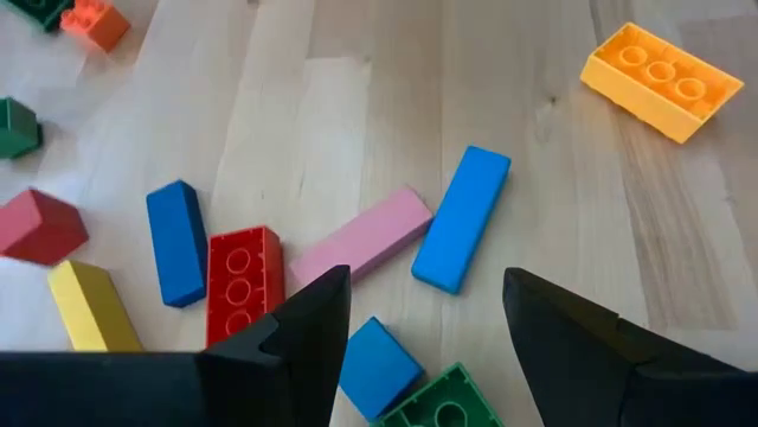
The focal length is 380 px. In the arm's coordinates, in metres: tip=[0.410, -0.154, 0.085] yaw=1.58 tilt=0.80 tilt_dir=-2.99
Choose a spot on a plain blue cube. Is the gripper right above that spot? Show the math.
Plain blue cube: at (383, 369)
Going straight down, the gripper lands at: (429, 331)
Gap right in the image: about -0.018 m
Gap up in the image: about -0.019 m
Image right, in the arm's axes = (cos(yaw), sin(yaw)) = (cos(1.58), sin(1.58)) = (-0.009, 1.000)
Image up, in the arm's axes = (-sin(yaw), cos(yaw)) = (-1.000, -0.009)
Move = gap right * image right + gap up * image up = -0.018 * (-0.009, 1.000) + (-0.019) * (-1.000, -0.009) = (0.019, -0.018) m
Goal = tip + move = (0.410, -0.154) + (0.019, -0.018) = (0.429, -0.172) m
Length of the move = sqrt(0.019^2 + (-0.018)^2) = 0.026 m
Lined up (within 0.02 m)? 0.026 >= 0.02, so no
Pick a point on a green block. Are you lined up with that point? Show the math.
Green block: at (19, 128)
Going straight down, the gripper lands at: (429, 331)
Gap right in the image: about -0.272 m
Gap up in the image: about 0.138 m
Image right, in the arm's axes = (cos(yaw), sin(yaw)) = (cos(1.58), sin(1.58)) = (-0.009, 1.000)
Image up, in the arm's axes = (-sin(yaw), cos(yaw)) = (-1.000, -0.009)
Move = gap right * image right + gap up * image up = -0.272 * (-0.009, 1.000) + 0.138 * (-1.000, -0.009) = (-0.136, -0.273) m
Goal = tip + move = (0.410, -0.154) + (-0.136, -0.273) = (0.274, -0.427) m
Length of the move = sqrt((-0.136)^2 + (-0.273)^2) = 0.305 m
Lined up (within 0.02 m)? 0.305 >= 0.02, so no
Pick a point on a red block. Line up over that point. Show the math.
Red block: at (43, 231)
Going straight down, the gripper lands at: (429, 331)
Gap right in the image: about -0.215 m
Gap up in the image: about 0.055 m
Image right, in the arm's axes = (cos(yaw), sin(yaw)) = (cos(1.58), sin(1.58)) = (-0.009, 1.000)
Image up, in the arm's axes = (-sin(yaw), cos(yaw)) = (-1.000, -0.009)
Move = gap right * image right + gap up * image up = -0.215 * (-0.009, 1.000) + 0.055 * (-1.000, -0.009) = (-0.053, -0.215) m
Goal = tip + move = (0.410, -0.154) + (-0.053, -0.215) = (0.357, -0.369) m
Length of the move = sqrt((-0.053)^2 + (-0.215)^2) = 0.221 m
Lined up before moving (within 0.02 m)? 0.221 >= 0.02, so no
